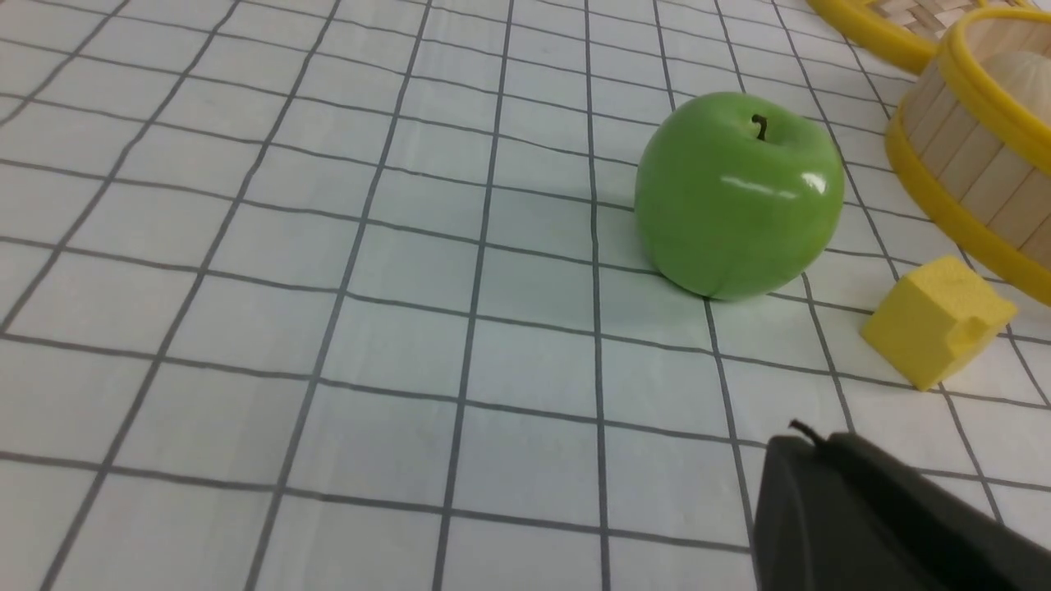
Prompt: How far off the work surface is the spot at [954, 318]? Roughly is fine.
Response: 35 millimetres

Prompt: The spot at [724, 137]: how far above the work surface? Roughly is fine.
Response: 69 millimetres

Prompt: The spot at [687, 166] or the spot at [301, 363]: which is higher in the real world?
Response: the spot at [687, 166]

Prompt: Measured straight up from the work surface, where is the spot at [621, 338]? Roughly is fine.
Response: 0 millimetres

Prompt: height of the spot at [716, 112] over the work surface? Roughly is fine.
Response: 70 millimetres

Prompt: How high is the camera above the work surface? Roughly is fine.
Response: 204 millimetres

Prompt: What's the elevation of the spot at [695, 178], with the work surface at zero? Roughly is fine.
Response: 56 millimetres

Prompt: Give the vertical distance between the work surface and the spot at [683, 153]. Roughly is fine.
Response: 59 millimetres

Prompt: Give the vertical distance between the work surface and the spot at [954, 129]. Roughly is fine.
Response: 40 millimetres

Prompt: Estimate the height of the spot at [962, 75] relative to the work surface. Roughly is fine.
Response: 61 millimetres

